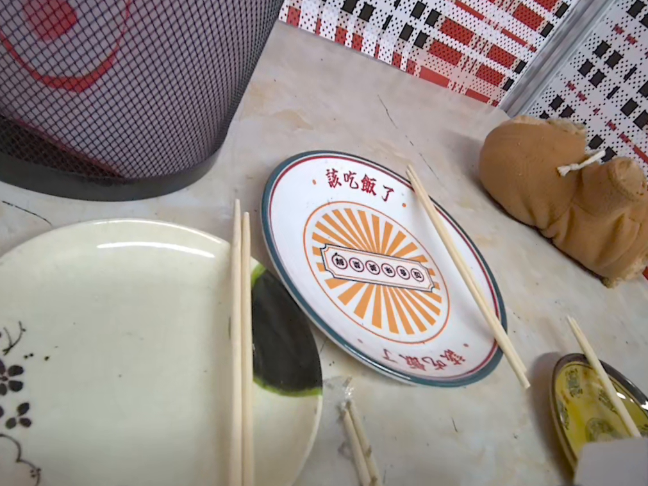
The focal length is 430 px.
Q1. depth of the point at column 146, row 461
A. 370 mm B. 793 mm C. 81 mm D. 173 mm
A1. D

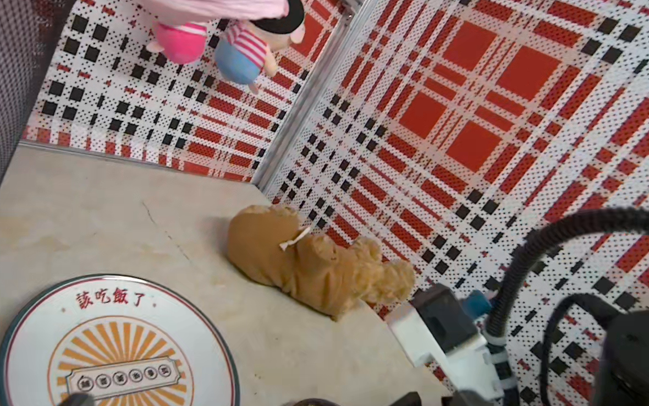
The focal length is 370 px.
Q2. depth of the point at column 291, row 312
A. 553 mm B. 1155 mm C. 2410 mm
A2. A

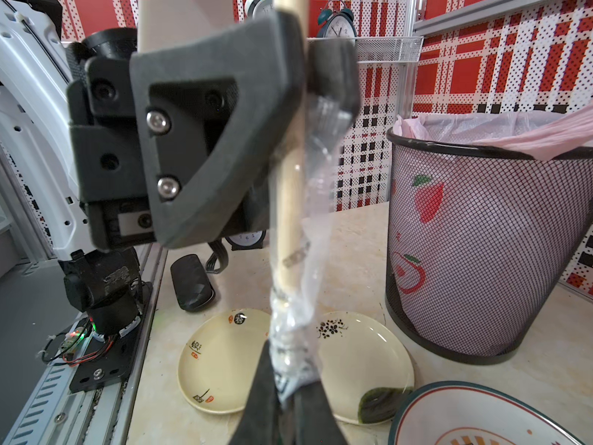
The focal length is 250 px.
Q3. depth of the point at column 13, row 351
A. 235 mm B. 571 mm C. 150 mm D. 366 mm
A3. D

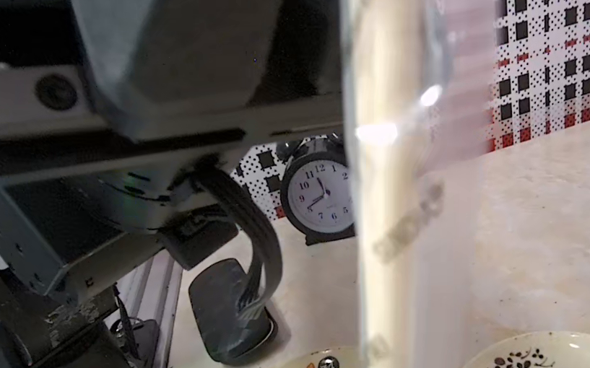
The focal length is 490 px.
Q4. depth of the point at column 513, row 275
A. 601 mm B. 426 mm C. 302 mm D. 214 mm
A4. B

